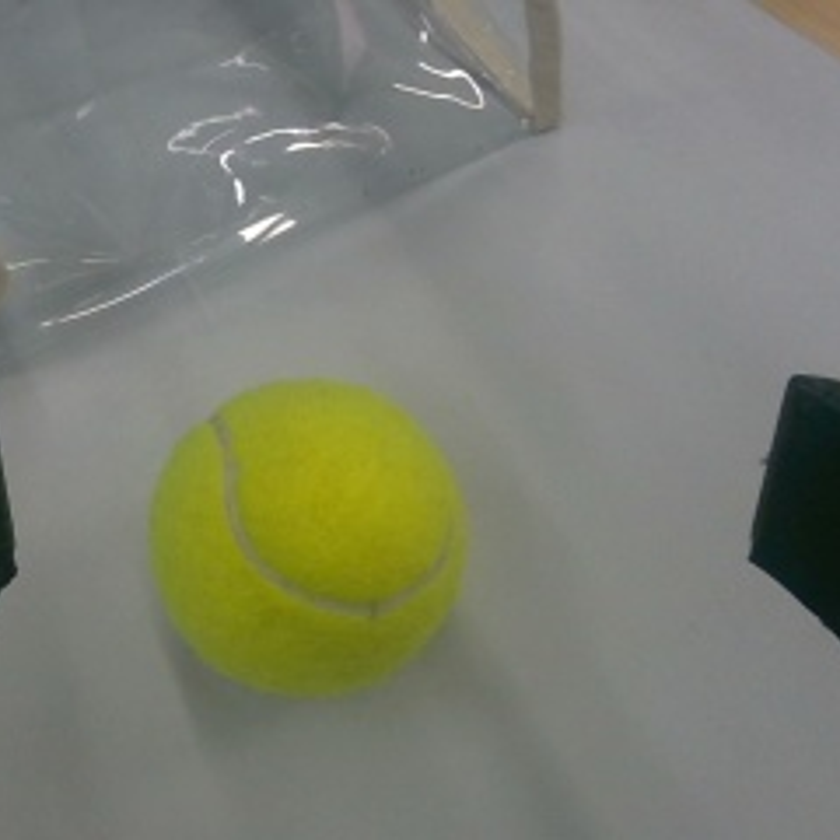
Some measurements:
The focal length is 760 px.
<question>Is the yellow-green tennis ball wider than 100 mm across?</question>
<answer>No.</answer>
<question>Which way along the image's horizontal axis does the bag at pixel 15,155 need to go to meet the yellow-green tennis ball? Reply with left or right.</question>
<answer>Right.</answer>
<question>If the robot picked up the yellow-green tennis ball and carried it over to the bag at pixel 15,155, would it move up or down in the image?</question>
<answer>Up.</answer>
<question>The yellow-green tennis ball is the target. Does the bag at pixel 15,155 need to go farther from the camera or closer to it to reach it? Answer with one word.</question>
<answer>Closer.</answer>
